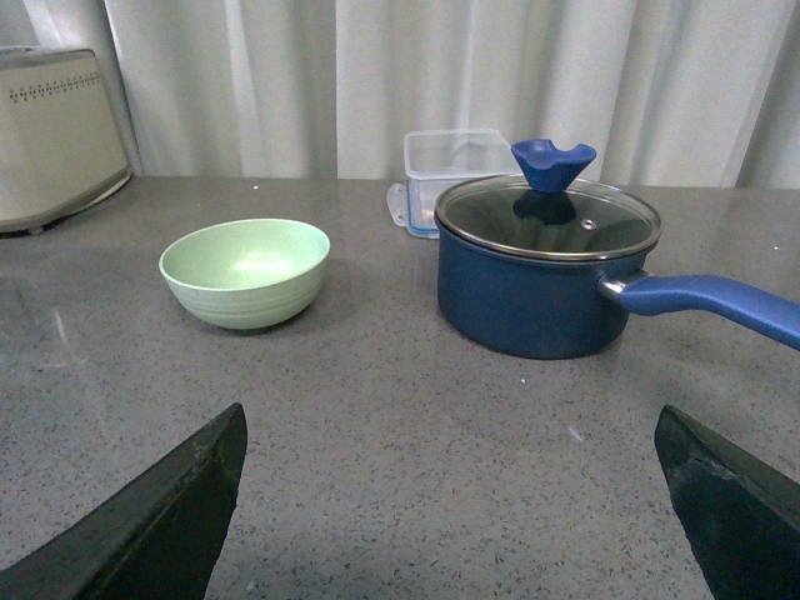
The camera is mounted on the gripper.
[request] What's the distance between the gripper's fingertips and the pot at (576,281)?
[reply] Close to 257 mm.
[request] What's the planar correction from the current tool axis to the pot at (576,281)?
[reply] Shift 108 mm to the right and 82 mm down.
